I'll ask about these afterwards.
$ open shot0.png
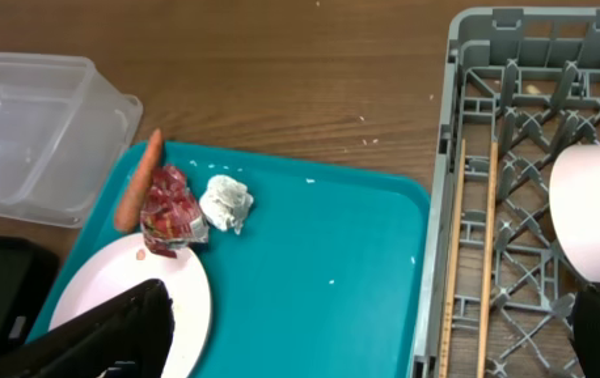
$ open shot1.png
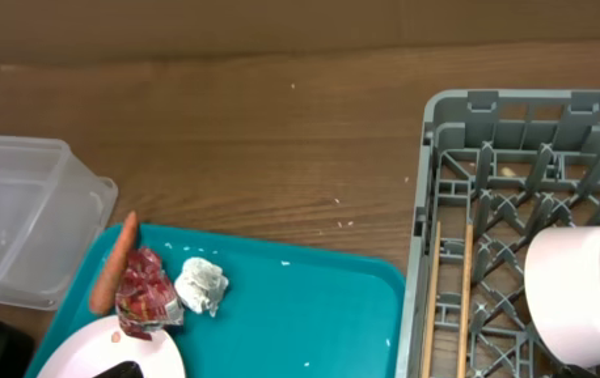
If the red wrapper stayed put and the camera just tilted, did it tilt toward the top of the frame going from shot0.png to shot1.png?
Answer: Yes.
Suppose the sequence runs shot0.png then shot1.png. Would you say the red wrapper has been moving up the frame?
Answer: No.
